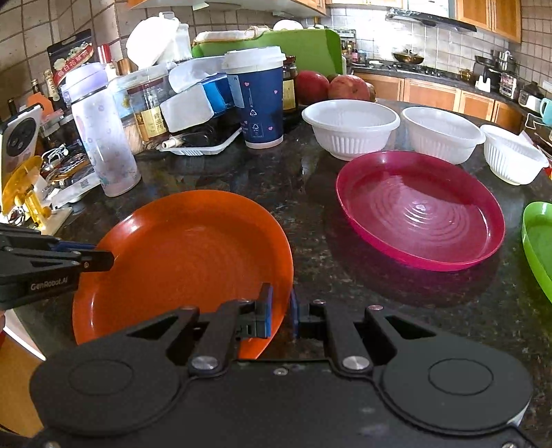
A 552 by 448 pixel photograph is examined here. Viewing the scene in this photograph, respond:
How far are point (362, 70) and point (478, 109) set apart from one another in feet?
4.094

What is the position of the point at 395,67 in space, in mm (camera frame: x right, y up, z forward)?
(1131, 1597, 2046)

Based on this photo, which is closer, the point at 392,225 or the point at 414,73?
the point at 392,225

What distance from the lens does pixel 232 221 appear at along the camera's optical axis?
0.207m

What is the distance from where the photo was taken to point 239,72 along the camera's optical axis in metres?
0.291

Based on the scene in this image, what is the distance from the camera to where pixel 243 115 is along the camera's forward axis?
342 mm

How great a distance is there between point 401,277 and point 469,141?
0.676 ft

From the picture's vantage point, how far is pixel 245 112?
0.336 meters

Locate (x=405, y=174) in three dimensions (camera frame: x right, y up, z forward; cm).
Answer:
(15.1, 6.4, 28.7)

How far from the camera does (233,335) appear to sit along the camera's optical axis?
6.9 centimetres

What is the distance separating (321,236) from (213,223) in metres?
0.094

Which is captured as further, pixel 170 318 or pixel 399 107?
pixel 399 107

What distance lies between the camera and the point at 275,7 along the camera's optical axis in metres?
1.310

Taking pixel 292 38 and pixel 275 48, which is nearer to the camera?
pixel 275 48

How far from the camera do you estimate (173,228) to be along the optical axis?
21.3 cm

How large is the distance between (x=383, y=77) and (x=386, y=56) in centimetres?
64.0

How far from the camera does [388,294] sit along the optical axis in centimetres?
17.6

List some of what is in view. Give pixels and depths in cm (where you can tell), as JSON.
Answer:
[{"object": "orange plate", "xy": [186, 261], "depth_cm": 19.0}, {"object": "pink plate", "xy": [421, 210], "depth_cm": 24.0}, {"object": "blue paper cup", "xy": [256, 100], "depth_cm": 31.8}, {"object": "green plate", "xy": [540, 241]}]
